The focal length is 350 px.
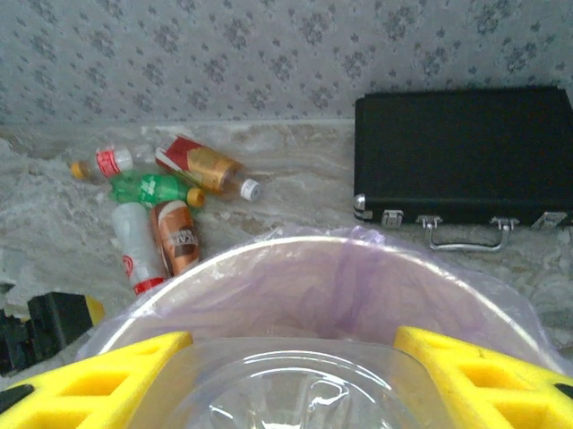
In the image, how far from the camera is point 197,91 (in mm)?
633

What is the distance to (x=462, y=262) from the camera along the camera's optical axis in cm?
46.9

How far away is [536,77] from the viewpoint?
1.686 ft

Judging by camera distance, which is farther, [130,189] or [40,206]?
[40,206]

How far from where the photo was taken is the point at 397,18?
0.465 meters

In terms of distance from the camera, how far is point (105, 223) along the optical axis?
59.9 centimetres

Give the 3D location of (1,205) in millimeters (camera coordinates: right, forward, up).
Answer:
(-546, 660, 19)

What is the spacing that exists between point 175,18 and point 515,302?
55.1 cm

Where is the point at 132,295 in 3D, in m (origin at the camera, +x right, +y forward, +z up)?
(-0.234, 0.527, -0.122)

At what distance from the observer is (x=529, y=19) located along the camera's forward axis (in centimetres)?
44.4

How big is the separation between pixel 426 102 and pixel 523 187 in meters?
0.183

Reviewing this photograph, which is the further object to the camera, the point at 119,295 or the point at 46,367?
the point at 119,295

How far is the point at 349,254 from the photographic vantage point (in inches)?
8.00

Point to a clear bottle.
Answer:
(295, 397)

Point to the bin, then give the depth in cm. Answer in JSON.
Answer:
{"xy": [358, 285], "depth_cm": 23.8}

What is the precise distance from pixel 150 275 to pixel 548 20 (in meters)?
0.623

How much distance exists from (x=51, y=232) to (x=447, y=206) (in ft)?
2.108

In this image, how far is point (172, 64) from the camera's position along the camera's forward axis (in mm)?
585

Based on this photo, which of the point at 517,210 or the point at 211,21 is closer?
the point at 517,210
